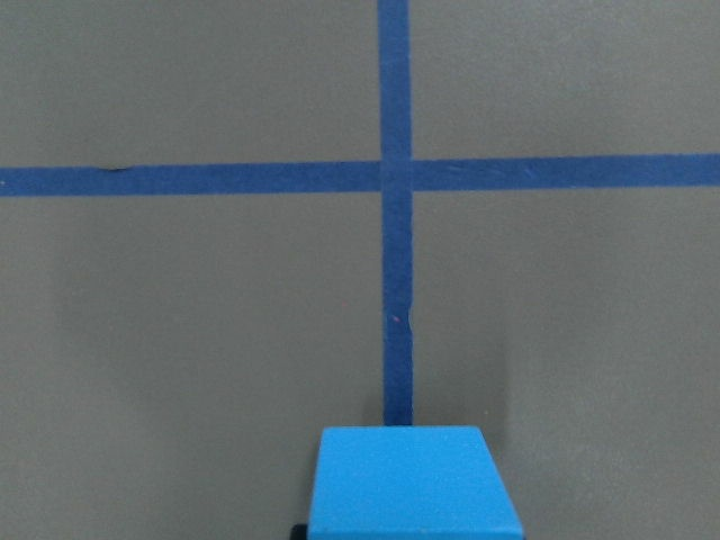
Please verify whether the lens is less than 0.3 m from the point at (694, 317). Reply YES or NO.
YES.

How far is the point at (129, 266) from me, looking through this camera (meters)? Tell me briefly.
0.180 m, roughly.

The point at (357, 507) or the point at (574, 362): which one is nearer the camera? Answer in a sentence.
The point at (357, 507) is the nearer one.

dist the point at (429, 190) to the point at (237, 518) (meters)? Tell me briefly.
About 0.132 m apart.

